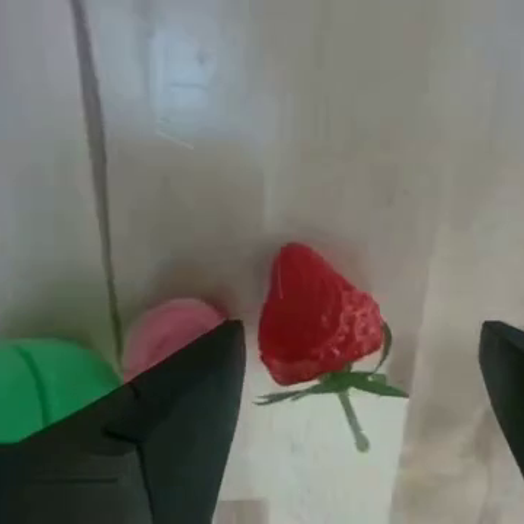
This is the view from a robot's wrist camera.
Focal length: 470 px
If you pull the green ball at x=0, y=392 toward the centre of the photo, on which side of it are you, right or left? right
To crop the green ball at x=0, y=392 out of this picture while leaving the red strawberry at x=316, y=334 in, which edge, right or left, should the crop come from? left
